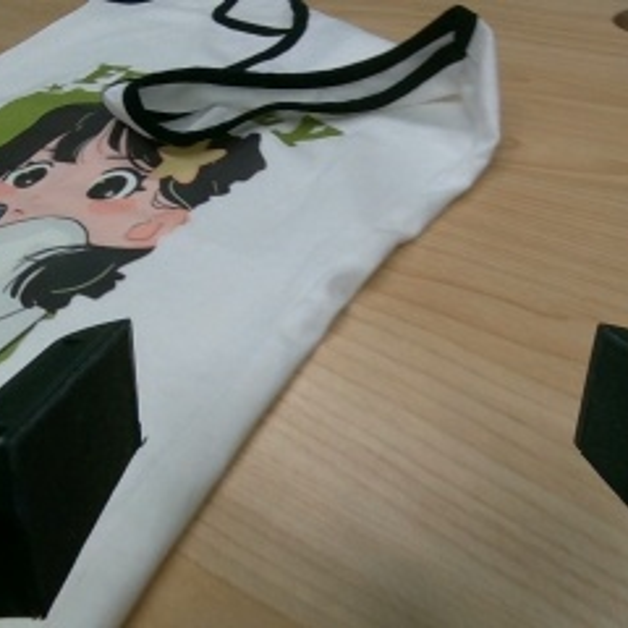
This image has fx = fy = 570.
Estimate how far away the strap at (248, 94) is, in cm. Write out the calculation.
Actual size ~ 15.5 cm
Endpoints: (126, 122), (465, 46)
Size in pixels = sqrt((465 - 126)**2 + (122 - 46)**2) = 347 px
Depth = focal length * actual size / size in pixels = 570 * 15.5 / 347 = 25.5 cm
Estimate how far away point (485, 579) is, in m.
0.13
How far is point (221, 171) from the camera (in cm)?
25.1
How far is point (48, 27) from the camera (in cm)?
39.5
